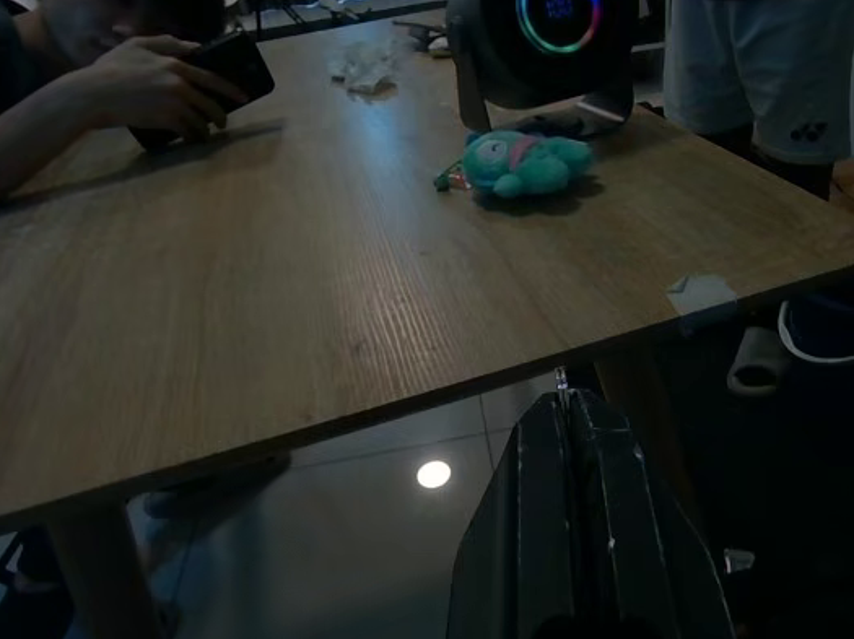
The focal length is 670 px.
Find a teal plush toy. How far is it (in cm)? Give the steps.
Location: (509, 165)
Edges: (464, 165), (591, 165)
Size in the image = 591 - 464 = 127 px
Actual size ~ 8.8 cm
Depth = focal length * actual size / size in the image = 670 * 8.8 / 127 = 46.4 cm
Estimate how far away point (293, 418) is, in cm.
29.8
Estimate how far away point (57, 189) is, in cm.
63.2
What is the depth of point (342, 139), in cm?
64.2
